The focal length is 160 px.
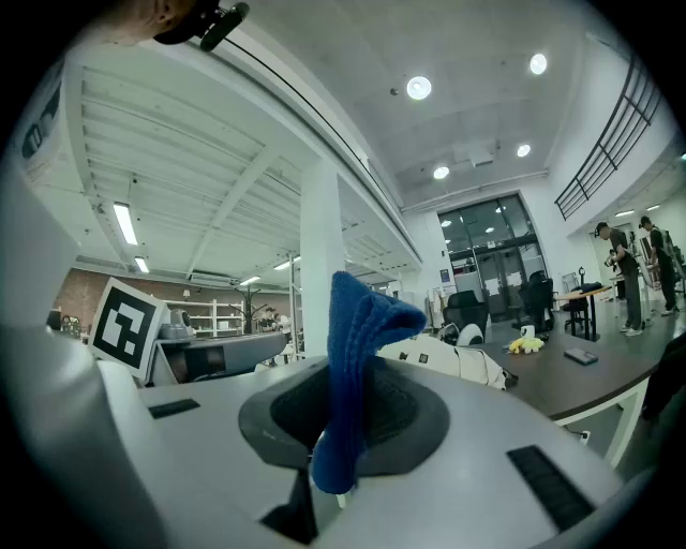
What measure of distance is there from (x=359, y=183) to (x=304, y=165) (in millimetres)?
817

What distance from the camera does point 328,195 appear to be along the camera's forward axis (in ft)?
3.866

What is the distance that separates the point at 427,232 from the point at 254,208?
18.669ft

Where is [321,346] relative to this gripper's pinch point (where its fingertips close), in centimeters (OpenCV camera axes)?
(-14.9, 37.6, 81.3)

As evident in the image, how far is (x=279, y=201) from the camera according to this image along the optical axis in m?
2.034

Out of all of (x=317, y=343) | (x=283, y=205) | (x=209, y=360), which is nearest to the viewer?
(x=209, y=360)

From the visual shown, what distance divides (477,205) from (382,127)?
4407mm

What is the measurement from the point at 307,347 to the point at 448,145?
21.170 ft

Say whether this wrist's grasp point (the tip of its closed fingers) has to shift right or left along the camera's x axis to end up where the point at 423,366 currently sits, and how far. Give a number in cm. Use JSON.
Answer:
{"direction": "right", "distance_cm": 26.1}

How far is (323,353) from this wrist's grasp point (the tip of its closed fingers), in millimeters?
908

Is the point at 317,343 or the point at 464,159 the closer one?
the point at 317,343

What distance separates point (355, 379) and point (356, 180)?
6.880 feet

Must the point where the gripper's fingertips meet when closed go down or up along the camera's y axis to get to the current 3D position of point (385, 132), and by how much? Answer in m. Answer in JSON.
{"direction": "up", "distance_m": 4.167}

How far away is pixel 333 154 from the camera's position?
1.417 metres

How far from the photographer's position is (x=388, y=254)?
460.3cm

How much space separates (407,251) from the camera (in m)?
3.771

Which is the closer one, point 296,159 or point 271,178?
point 296,159

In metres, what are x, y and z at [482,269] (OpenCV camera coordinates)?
(4.650, -0.205, 4.573)

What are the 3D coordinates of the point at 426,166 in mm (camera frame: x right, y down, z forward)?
(2810, -3875, 4768)

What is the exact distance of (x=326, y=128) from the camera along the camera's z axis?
1.197 metres

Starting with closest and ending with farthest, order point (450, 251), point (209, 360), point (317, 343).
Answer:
1. point (209, 360)
2. point (317, 343)
3. point (450, 251)

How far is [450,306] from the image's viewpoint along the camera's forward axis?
1.614m

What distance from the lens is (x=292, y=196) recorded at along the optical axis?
1.994m

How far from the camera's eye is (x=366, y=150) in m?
3.498

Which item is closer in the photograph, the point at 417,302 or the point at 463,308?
the point at 463,308

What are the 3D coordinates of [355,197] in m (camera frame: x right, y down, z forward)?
(0.100, -0.928, 1.813)

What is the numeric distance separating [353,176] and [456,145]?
5017 millimetres
